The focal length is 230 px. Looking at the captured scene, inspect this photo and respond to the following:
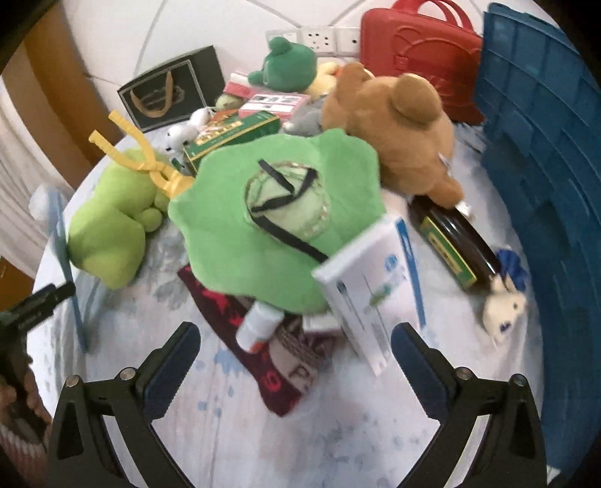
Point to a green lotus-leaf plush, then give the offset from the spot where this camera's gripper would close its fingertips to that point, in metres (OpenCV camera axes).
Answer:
[278, 217], offset (-0.016, -0.067, 0.057)

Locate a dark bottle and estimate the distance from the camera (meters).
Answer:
(455, 240), 0.183 meters

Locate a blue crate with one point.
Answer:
(544,158)

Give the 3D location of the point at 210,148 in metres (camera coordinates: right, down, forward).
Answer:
(-0.118, -0.148, 0.281)

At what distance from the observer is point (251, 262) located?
0.543ft

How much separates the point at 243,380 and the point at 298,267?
0.378 ft

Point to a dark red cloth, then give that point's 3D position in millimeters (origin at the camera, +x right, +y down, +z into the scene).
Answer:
(285, 371), at (-8, 86, 157)

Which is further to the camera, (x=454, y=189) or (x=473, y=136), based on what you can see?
(x=473, y=136)

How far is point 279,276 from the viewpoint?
6.50 inches

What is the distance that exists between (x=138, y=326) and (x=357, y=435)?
0.257 m

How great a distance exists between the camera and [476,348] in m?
0.162

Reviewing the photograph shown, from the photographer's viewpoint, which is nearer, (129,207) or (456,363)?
(456,363)

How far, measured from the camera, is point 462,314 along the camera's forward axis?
7.12 inches

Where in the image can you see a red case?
(417, 56)

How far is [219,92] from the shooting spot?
1.464 ft

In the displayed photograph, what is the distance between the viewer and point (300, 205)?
197mm

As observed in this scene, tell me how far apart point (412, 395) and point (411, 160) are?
195 mm

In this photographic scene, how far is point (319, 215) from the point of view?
19.5cm

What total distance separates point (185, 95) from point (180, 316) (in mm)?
492

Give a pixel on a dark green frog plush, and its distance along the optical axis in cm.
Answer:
(289, 63), 30.6 cm

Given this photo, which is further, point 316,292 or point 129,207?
point 129,207

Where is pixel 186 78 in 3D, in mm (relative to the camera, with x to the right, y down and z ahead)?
(-243, -393, 358)

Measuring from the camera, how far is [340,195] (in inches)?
7.63
